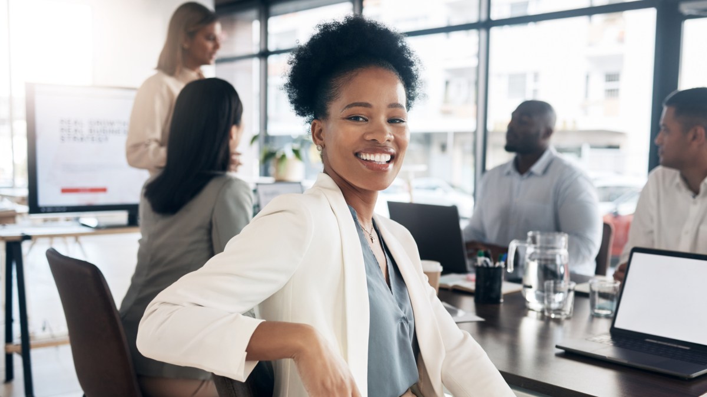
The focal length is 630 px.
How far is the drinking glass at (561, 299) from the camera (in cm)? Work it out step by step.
Edges: (559, 280), (559, 319)
Physical span ≈ 10.7 cm
Span in the image = 319 − 280 = 39 px
Distance from the camera = focal length × physical span / span in the image = 630 × 10.7 / 39 = 172.8 cm
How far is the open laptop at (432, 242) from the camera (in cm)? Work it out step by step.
Edges: (389, 217), (459, 217)
Physical span ≈ 25.4 cm
Span in the image = 459 − 389 = 70 px
Distance from the camera = focal length × physical span / span in the image = 630 × 25.4 / 70 = 228.6 cm
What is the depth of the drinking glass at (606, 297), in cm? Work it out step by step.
Edges: (605, 277), (605, 317)
Physical span ≈ 11.3 cm
Span in the image = 317 − 277 = 40 px
Distance from the camera = focal length × physical span / span in the image = 630 × 11.3 / 40 = 178.0 cm
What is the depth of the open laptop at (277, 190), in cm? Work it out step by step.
Edges: (256, 197), (303, 189)
Physical span ≈ 24.1 cm
Span in the image = √((303 − 256)² + (197 − 189)²) = 48 px
Distance from the camera = focal length × physical span / span in the image = 630 × 24.1 / 48 = 316.3 cm
